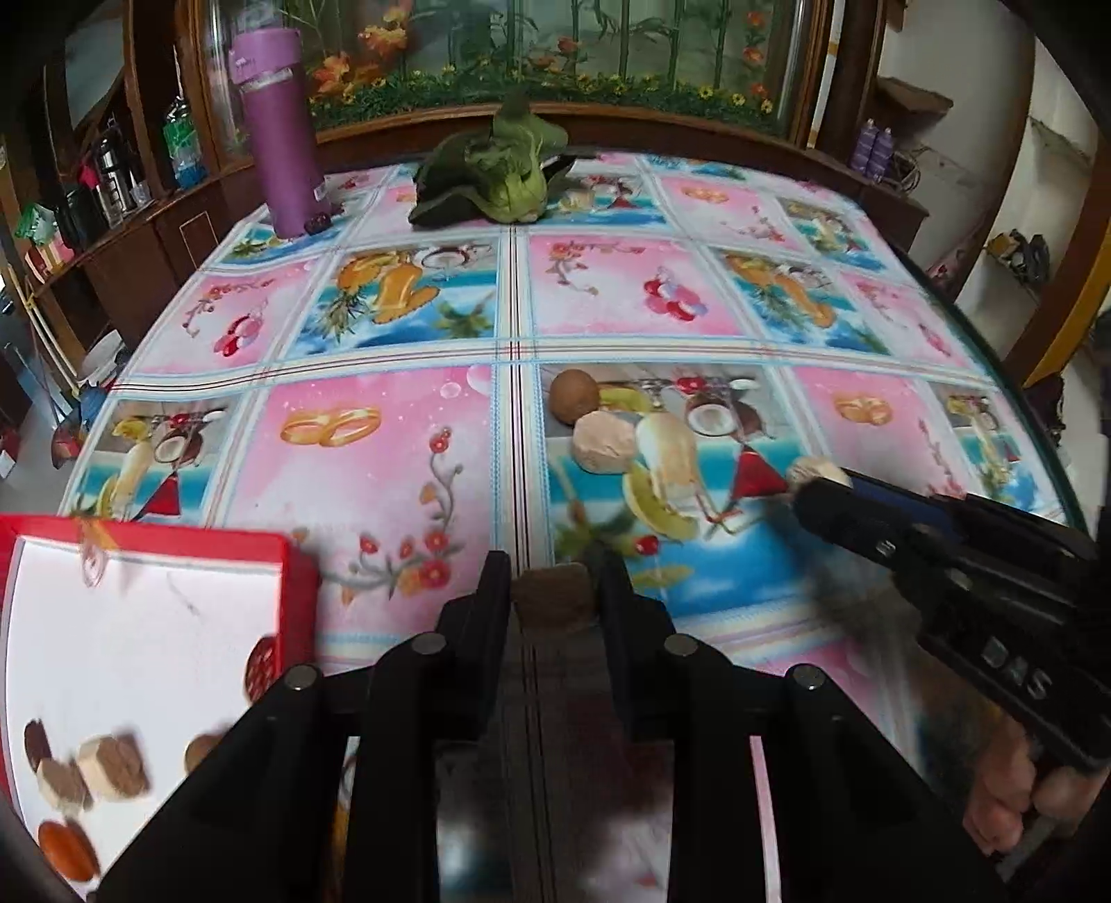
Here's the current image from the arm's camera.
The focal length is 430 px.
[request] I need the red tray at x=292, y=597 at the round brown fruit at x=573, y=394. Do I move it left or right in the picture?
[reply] right
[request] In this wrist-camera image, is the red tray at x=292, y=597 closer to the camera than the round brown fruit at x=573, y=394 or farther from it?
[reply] closer
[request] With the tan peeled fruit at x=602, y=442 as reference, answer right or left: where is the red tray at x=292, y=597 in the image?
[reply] left
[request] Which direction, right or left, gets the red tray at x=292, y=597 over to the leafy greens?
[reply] right
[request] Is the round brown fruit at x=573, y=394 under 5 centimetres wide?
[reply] yes
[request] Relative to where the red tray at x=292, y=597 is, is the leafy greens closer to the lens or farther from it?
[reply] farther
